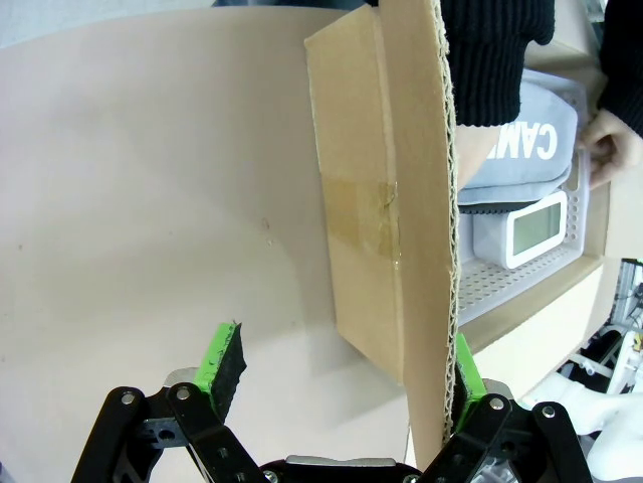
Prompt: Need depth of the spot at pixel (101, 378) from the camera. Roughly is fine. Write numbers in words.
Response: Twenty-four centimetres.

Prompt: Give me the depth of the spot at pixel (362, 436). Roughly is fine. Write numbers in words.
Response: Thirty-eight centimetres.

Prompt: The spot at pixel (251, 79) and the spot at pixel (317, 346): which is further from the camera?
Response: The spot at pixel (317, 346).

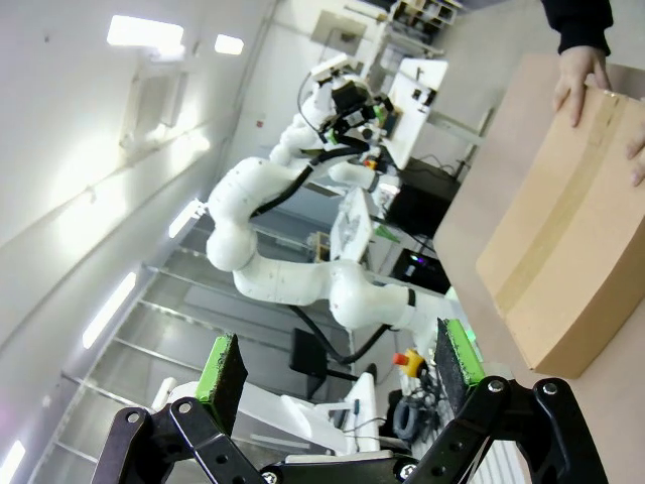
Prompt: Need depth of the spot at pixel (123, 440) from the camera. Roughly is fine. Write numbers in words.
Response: Nine centimetres.

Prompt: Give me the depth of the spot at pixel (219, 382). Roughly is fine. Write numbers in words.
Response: Twelve centimetres.

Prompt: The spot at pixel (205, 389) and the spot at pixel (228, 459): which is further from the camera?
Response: The spot at pixel (205, 389).

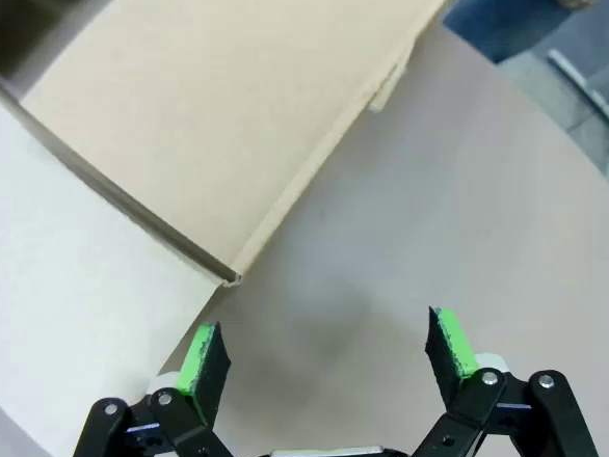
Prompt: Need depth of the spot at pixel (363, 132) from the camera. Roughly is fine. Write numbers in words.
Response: Twenty-six centimetres.

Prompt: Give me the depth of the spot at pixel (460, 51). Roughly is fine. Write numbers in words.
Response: Twenty-seven centimetres.

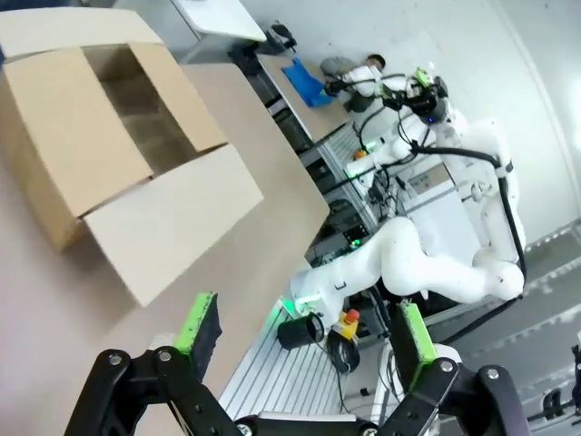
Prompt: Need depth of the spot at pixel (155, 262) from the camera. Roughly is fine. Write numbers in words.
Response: Thirty-eight centimetres.

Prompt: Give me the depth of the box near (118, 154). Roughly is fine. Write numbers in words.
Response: Thirty-seven centimetres.

